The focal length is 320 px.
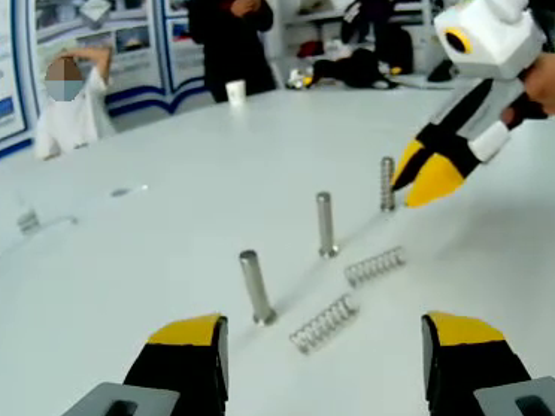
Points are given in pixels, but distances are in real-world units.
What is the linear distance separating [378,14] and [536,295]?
2350 millimetres

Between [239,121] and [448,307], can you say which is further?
[239,121]

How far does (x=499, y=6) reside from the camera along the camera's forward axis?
14.5 cm

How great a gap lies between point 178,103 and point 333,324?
2403 millimetres

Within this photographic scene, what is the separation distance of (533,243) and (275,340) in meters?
0.242

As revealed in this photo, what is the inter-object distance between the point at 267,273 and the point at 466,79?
0.248 metres

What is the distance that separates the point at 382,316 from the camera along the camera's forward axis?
201 mm

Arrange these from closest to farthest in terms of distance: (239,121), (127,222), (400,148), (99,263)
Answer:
(99,263) < (127,222) < (400,148) < (239,121)

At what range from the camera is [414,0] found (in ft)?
5.988

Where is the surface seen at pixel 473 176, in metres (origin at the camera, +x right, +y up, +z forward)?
(0.258, 0.036, 0.359)

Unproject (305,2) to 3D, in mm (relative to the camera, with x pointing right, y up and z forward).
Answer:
(206, 1877, 2446)

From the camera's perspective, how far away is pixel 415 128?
1.898 ft

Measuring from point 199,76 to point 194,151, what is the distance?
200.4 cm

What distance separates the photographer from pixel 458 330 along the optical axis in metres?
0.083

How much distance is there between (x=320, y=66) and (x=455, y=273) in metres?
1.235

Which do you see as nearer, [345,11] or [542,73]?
[542,73]

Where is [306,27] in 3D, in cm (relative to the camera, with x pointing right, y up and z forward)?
(26.1, 184.9, 286.1)

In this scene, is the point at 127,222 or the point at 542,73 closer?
the point at 542,73

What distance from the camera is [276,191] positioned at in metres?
0.407

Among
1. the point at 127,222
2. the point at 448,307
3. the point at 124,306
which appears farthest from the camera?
the point at 127,222

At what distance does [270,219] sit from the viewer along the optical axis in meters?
0.344

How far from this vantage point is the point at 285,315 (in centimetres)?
21.9

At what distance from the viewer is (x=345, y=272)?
0.250 metres
